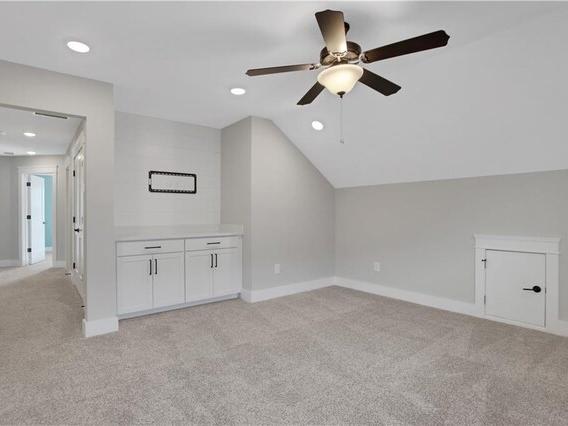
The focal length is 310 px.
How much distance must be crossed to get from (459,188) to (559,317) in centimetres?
155

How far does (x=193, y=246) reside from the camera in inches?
148

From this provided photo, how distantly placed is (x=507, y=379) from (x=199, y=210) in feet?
12.2

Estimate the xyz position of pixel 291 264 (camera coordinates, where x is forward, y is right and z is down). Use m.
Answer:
(4.47, 0.10, 0.74)

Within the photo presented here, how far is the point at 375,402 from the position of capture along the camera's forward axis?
1.97m

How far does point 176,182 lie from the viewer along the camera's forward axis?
4.19 meters

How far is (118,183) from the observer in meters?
3.75

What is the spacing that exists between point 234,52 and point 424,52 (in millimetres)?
1542

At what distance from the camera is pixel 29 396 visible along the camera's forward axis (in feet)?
6.33

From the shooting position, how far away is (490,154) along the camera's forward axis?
3.27 m

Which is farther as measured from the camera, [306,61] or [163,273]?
[163,273]

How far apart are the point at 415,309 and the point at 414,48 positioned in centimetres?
300

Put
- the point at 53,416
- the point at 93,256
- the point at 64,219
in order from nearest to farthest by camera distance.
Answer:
the point at 53,416 < the point at 93,256 < the point at 64,219

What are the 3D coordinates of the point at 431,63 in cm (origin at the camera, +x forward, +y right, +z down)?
(270, 125, -128)

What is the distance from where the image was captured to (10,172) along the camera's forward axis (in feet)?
21.2

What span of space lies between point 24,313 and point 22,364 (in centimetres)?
151

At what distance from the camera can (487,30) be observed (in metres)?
2.27

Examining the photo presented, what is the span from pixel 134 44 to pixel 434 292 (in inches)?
161

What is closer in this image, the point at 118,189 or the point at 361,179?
the point at 118,189

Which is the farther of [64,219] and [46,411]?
[64,219]

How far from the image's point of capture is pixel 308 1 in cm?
192

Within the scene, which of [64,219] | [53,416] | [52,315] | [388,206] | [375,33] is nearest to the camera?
[53,416]

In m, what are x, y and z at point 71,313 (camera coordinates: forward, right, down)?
(3.50, -2.49, 1.17)
